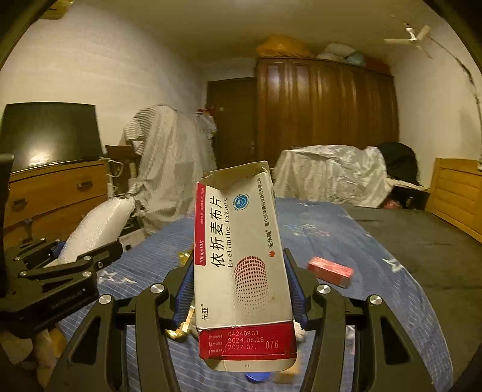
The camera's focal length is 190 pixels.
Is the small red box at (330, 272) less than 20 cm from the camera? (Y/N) N
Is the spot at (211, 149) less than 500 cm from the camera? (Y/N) Y
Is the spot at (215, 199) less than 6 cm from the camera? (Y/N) N
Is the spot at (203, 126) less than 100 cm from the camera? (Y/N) N
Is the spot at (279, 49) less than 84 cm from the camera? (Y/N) N
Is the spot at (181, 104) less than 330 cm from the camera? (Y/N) Y
